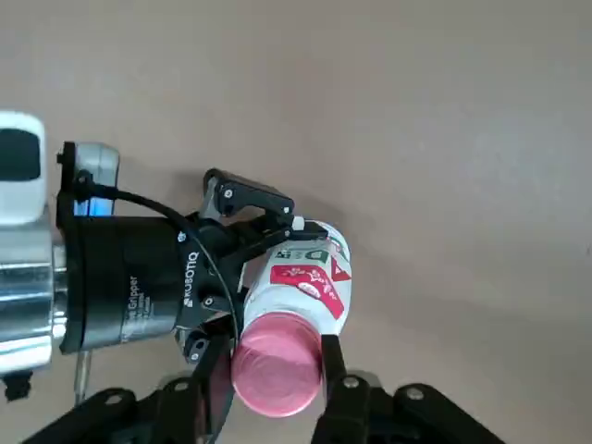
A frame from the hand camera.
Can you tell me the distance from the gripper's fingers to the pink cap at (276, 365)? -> Distance from the claw tips to the pink cap at (276, 365) is estimated at 0.9 cm.
